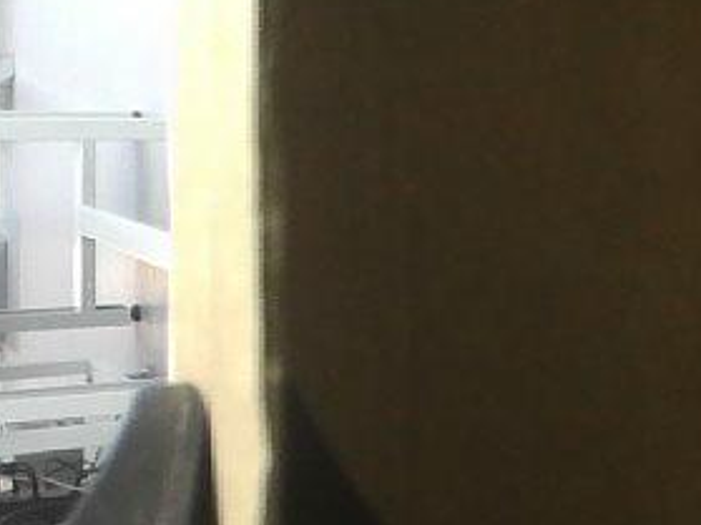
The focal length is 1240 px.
depth of the spot at [99, 239]
Round it. Use a full sentence.
Along the camera's viewing axis, the spot at [99, 239] is 3.6 m out.
Between the spot at [13, 408] and the spot at [124, 249], which is at greater depth? Use a full sentence.
Seen from the camera, of the spot at [13, 408] and the spot at [124, 249] the further one is the spot at [124, 249].
Length of the straight line joining the spot at [13, 408] and the spot at [124, 249]? Round it. Use a full sentence.
Taking depth into account, the spot at [13, 408] and the spot at [124, 249] are 0.7 m apart.
What distance separates the spot at [18, 486] from the camera? Round it. Use a full sentence.
The z-distance from the camera to the spot at [18, 486] is 3.0 m.
What margin of depth does the spot at [124, 197] have over the spot at [104, 403]? Round it. Use a full sentence.
Relative to the camera, the spot at [124, 197] is deeper than the spot at [104, 403] by 0.6 m.
please estimate depth for the spot at [121, 385]
Round it. Use a full sentence.
The distance between the lens and the spot at [121, 385] is 3.0 m.
